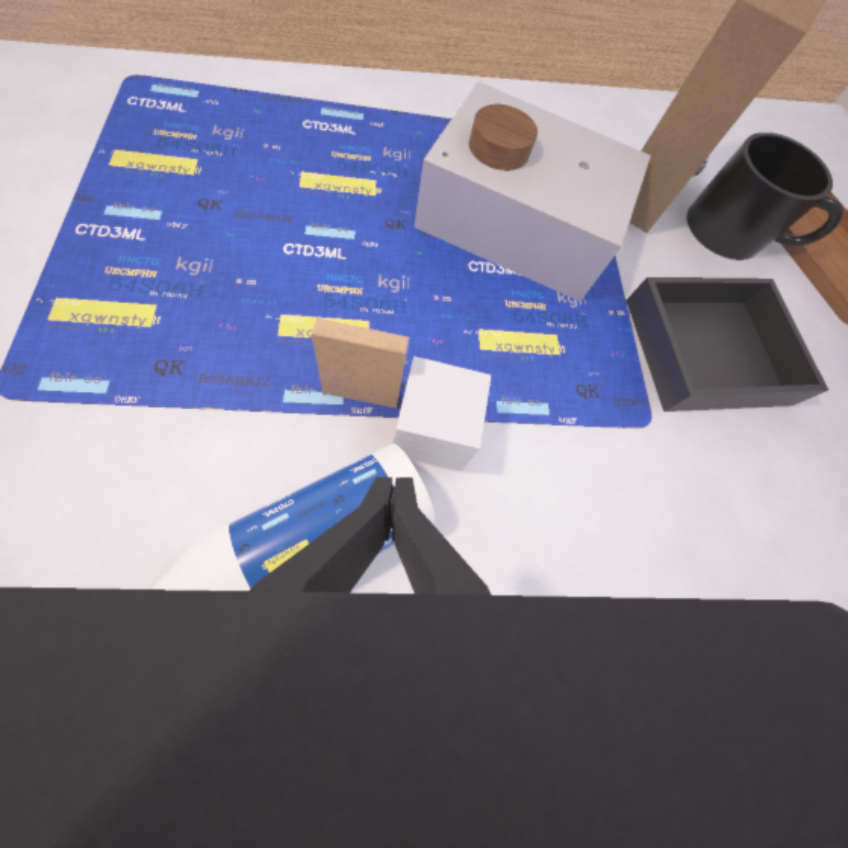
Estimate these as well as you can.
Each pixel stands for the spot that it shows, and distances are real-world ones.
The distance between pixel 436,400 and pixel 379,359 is 4.2 centimetres.
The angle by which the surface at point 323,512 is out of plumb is 82 deg.
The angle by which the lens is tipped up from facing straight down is 23 deg.
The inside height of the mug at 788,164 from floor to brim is 6.5 centimetres.
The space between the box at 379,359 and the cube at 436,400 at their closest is 0.4 centimetres.
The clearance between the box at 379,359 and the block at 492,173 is 15.5 centimetres.
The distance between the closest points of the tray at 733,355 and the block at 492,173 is 3.9 centimetres.
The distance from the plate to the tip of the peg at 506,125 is 1.8 centimetres.
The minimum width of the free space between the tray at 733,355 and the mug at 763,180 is 5.0 centimetres.
